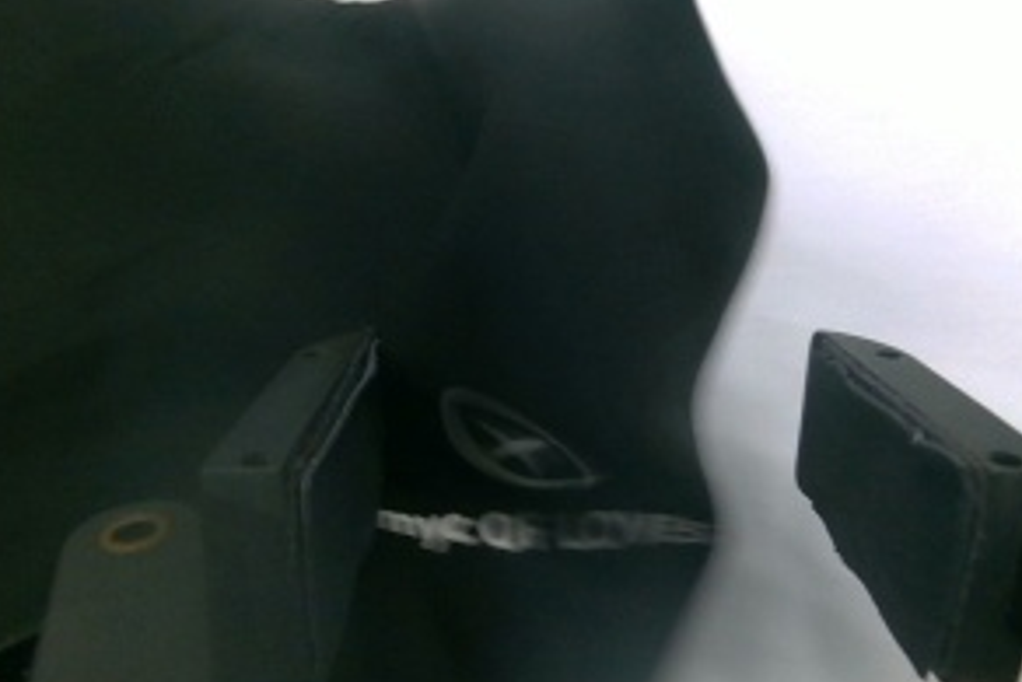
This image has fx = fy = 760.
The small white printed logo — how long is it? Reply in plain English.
In real life, the small white printed logo is about 1.0 in long.

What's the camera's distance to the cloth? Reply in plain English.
Measured from the camera, the cloth is 5.5 in away.

